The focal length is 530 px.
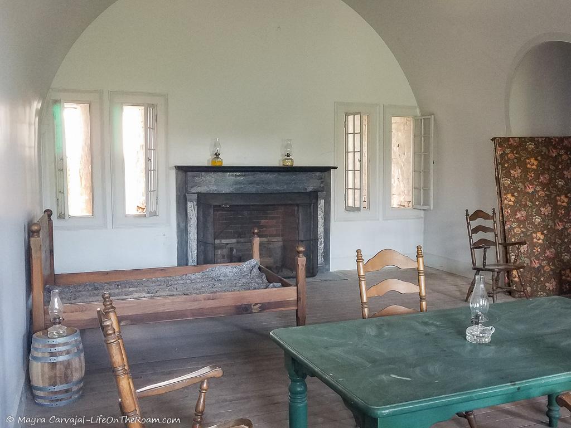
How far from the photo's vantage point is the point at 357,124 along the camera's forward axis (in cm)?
807

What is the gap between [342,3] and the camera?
7.64 metres

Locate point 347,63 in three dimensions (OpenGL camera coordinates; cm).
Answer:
(89, 219, -772)

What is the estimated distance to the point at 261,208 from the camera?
753 centimetres

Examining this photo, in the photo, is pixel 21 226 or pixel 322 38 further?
pixel 322 38

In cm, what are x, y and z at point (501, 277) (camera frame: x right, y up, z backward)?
(268, -79, -662)

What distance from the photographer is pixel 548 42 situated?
642 centimetres

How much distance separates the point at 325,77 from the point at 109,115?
3023 millimetres

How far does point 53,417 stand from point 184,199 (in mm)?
4019

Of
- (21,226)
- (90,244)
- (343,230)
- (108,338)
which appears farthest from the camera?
(343,230)

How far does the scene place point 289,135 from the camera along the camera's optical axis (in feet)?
24.6

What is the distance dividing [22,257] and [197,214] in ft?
11.3

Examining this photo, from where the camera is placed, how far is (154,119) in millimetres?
6875

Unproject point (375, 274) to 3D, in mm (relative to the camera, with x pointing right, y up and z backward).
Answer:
(1306, -877, -7727)

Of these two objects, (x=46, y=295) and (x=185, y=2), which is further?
(x=185, y=2)

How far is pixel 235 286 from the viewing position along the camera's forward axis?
4.67m

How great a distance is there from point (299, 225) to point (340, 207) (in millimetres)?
727

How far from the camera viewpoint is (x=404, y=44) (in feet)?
24.8

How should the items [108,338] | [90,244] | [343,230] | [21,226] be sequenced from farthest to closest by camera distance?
[343,230]
[90,244]
[21,226]
[108,338]

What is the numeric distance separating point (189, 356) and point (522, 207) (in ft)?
14.3

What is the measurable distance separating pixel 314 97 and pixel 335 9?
1291mm

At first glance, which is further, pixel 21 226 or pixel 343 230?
pixel 343 230

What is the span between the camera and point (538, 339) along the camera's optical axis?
2416 millimetres
